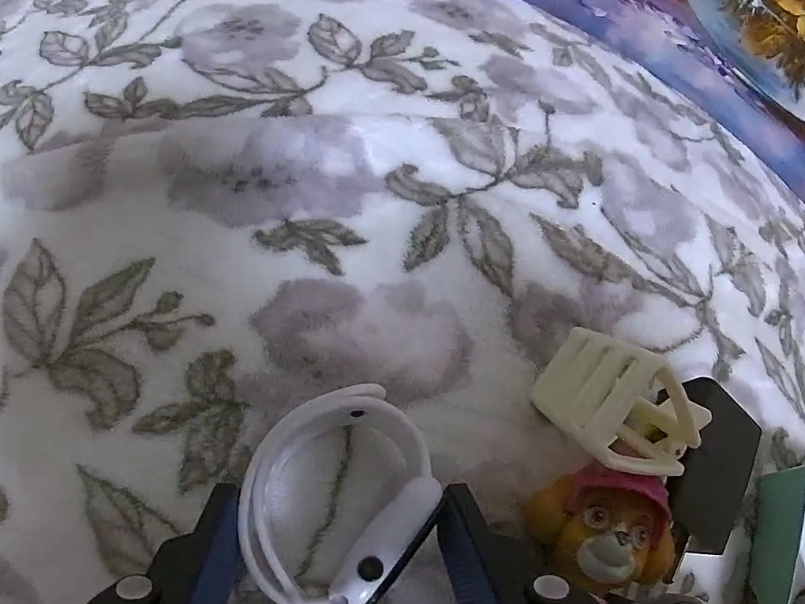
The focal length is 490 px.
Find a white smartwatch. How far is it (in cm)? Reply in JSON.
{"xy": [398, 529], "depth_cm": 10.4}
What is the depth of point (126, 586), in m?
0.07
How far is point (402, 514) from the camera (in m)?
0.11
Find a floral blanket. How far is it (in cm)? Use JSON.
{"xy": [139, 184], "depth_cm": 15.8}
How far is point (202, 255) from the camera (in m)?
0.15
